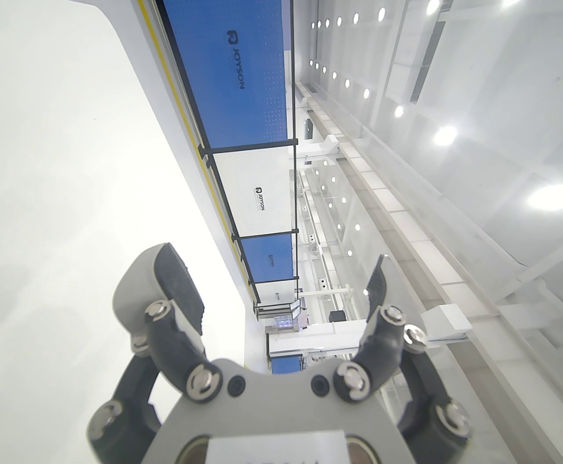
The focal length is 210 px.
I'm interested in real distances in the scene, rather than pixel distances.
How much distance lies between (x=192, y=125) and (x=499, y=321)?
15.443 ft

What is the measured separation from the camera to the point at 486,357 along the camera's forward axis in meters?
2.486

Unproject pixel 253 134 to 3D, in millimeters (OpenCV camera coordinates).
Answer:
(-226, -1154, 2123)

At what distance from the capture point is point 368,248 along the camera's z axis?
194.78 inches

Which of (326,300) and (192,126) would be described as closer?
(192,126)

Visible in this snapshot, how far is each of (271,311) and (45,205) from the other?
4.307m

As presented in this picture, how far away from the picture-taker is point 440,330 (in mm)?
2804

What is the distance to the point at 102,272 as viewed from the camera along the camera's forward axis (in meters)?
0.225

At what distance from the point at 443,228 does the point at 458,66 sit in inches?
101.85

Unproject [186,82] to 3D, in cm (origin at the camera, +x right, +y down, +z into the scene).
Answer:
(-80.1, -146.5, 179.2)

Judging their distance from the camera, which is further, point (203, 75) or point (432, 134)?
point (432, 134)

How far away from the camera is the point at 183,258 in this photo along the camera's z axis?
42.4 centimetres

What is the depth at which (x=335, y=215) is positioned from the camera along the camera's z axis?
6640 mm

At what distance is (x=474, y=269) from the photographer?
317.9 centimetres

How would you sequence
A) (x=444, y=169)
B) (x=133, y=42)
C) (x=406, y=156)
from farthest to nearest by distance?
(x=406, y=156), (x=444, y=169), (x=133, y=42)

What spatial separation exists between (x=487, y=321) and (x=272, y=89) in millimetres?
4057

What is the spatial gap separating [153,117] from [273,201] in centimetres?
197.6

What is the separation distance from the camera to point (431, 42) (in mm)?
3253

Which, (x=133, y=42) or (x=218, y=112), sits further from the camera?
(x=218, y=112)

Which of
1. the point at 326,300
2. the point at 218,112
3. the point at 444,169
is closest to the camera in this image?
the point at 218,112

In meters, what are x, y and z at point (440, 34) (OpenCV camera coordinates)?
(2.753, -3.494, 3.098)

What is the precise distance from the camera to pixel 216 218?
252.5 centimetres

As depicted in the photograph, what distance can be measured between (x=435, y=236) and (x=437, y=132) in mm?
1866
